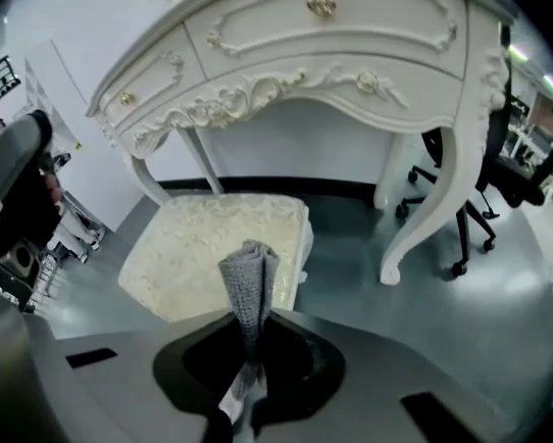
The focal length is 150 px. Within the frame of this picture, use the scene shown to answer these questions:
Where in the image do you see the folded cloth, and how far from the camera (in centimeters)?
[248,275], 8.6 centimeters

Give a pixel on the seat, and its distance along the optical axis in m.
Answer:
(194, 258), 0.207 m

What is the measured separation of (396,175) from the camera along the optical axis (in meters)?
0.580

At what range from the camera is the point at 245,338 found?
0.085 meters

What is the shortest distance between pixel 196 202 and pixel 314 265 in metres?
0.519

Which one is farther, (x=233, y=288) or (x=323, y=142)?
(x=323, y=142)

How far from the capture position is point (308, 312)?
52.1 centimetres

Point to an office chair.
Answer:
(485,162)

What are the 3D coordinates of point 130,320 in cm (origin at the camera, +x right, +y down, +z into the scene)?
(-86.6, 59.1, 57.4)

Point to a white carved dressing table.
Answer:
(321, 50)

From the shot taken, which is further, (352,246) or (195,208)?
(352,246)

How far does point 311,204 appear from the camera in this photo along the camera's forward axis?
831mm

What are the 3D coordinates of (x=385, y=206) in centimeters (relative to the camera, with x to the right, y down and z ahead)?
(55.8, -8.0, 71.9)

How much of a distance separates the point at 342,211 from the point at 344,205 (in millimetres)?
44

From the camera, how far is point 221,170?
927mm

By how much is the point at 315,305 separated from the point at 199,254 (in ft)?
1.630

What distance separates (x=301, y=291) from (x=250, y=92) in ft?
2.039

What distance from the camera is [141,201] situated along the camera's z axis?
3.996ft

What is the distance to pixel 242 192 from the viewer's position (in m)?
1.022

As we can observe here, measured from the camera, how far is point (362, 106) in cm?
17.8
